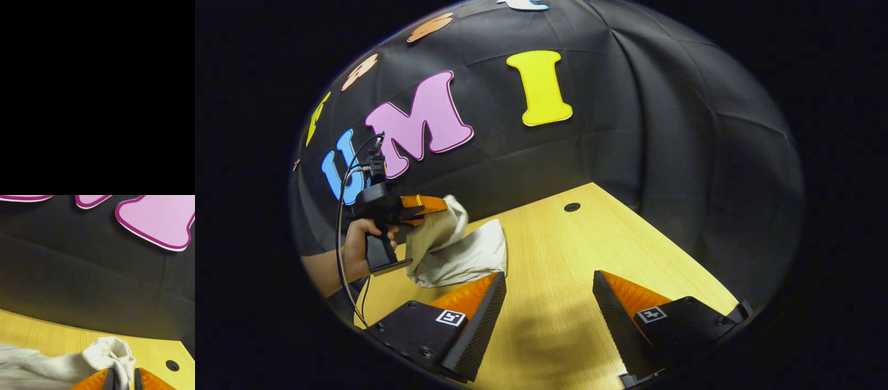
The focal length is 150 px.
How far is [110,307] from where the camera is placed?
1.077 ft

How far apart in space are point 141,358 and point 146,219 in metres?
0.389

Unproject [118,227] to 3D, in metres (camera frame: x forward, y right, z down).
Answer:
(0.208, 0.028, -0.110)

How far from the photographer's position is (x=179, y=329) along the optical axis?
43.2cm

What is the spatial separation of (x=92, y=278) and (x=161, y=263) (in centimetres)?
12.7

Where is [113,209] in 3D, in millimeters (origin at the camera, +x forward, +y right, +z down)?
(188, 17, -135)

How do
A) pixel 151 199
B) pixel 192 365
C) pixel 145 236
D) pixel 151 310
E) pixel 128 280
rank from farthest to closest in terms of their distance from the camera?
pixel 192 365 > pixel 151 310 > pixel 128 280 > pixel 145 236 > pixel 151 199

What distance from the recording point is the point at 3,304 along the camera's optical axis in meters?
0.328

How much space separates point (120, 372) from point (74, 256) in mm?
199

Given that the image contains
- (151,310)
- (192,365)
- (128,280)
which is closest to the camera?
(128,280)

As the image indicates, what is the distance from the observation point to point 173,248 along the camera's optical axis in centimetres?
22.8

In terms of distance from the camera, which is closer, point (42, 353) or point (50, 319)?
point (42, 353)

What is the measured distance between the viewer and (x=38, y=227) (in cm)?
20.0

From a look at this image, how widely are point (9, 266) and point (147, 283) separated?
0.267 meters

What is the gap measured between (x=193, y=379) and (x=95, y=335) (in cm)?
37.7

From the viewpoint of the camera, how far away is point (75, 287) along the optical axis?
285 mm

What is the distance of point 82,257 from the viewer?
24.1 centimetres

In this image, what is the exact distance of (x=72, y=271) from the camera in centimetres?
25.9

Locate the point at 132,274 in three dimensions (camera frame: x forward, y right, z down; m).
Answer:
(0.268, 0.063, -0.039)

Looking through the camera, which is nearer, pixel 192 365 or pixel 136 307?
pixel 136 307

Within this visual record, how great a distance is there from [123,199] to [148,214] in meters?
0.047

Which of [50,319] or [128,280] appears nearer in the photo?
[128,280]

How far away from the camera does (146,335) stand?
44.4 centimetres
